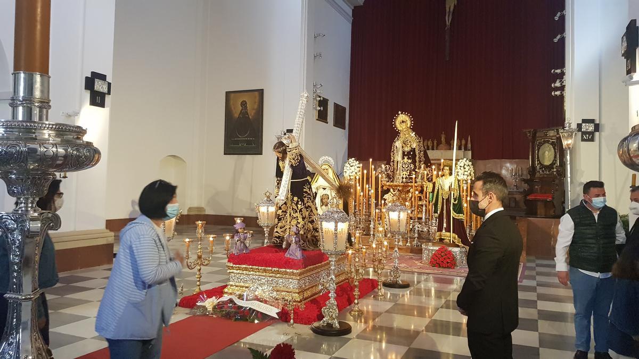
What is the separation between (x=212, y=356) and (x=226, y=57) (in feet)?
42.1

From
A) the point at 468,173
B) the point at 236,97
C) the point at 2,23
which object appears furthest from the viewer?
the point at 236,97

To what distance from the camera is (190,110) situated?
1555 centimetres

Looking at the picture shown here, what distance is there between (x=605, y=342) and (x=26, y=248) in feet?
14.4

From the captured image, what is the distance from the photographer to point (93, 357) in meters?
4.13

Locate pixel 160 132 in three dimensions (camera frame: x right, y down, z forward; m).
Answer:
(-4.85, -1.42, 14.38)

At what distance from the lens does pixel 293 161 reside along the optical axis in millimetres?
6715

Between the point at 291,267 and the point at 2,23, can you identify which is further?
the point at 2,23

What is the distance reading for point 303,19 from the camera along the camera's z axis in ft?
47.5

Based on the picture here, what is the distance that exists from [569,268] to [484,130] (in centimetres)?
1202

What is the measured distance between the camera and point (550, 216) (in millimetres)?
11062

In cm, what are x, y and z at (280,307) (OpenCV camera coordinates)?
(-46, 152, 561)

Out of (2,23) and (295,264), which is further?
(2,23)

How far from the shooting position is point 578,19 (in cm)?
1119

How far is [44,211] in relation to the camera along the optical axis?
102 inches

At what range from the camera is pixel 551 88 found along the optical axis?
14.7 m

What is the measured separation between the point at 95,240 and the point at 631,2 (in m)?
10.6

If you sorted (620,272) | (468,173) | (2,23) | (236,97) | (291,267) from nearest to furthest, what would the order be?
(620,272) → (291,267) → (2,23) → (468,173) → (236,97)

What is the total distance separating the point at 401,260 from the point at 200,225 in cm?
491

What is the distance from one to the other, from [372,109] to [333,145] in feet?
7.18

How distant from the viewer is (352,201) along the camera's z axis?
30.2ft

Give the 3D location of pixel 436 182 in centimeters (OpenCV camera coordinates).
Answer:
(290, 7, 1168)

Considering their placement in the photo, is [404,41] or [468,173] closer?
[468,173]
